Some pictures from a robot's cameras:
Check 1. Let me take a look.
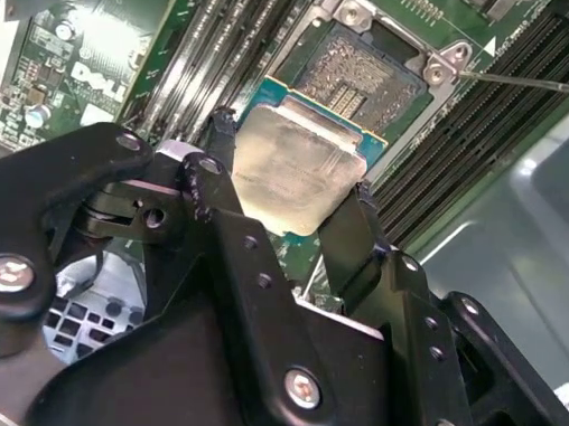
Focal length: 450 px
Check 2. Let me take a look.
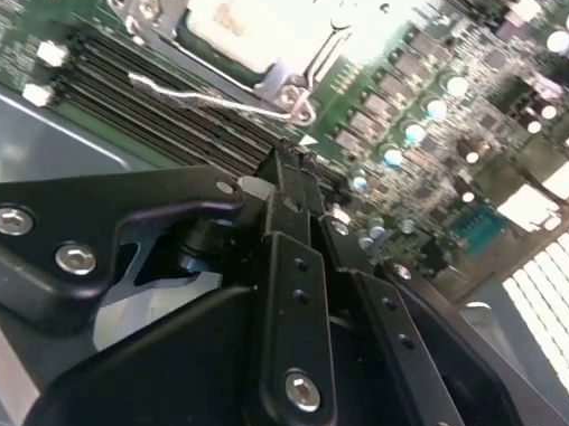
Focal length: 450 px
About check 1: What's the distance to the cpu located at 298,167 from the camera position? 0.142 m.
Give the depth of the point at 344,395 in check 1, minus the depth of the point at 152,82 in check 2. -0.119 m.
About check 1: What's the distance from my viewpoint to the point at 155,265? 0.104 m.
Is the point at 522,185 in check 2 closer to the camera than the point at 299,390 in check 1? No.
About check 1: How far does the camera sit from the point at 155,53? 0.162 m.
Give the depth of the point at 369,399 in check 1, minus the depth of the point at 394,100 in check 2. -0.125 m.
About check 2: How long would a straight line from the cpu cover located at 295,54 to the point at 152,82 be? 0.064 m.
